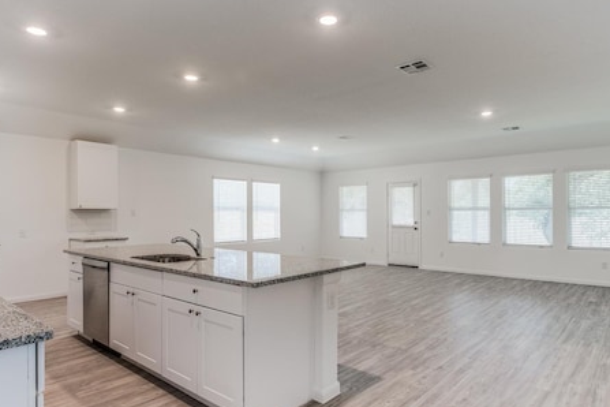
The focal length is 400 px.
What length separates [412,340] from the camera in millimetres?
3930

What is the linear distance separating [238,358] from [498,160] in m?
7.11

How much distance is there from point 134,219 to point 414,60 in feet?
18.1

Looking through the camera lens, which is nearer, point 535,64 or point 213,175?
point 535,64

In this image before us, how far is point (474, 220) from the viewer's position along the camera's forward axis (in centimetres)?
815

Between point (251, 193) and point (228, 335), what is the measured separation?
7.05 metres

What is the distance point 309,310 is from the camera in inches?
106

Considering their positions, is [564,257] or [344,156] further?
[344,156]

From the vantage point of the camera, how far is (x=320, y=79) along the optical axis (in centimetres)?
420

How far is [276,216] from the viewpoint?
9.87 meters

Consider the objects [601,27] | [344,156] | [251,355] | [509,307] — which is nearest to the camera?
[251,355]

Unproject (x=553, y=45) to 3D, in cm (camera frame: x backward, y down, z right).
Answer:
(-333, -131, 207)

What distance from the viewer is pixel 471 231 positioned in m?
8.18

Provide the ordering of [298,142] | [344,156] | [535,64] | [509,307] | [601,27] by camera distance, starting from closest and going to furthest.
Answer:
1. [601,27]
2. [535,64]
3. [509,307]
4. [298,142]
5. [344,156]

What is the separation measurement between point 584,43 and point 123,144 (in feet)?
21.3

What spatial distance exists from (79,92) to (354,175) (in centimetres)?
681

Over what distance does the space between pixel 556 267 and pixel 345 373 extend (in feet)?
18.7

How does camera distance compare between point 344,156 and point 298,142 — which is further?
point 344,156

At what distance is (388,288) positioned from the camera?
667 centimetres

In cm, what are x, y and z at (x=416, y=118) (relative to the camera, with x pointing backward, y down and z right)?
(-585, -123, 164)

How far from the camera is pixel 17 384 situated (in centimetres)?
122

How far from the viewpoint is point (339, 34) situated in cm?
316

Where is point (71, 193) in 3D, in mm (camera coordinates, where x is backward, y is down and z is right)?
(-6335, -147, -3578)
